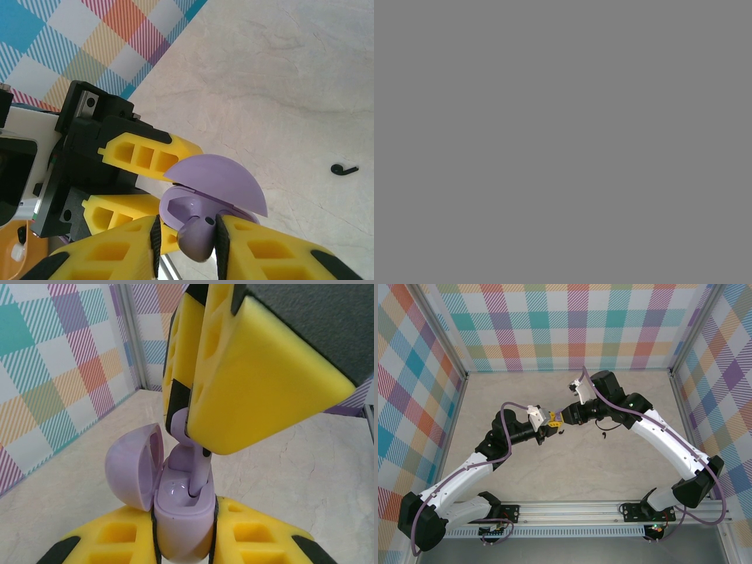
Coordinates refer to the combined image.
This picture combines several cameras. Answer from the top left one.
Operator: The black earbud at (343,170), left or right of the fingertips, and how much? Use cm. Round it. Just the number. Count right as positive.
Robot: +23
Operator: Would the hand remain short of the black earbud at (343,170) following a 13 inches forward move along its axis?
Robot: No
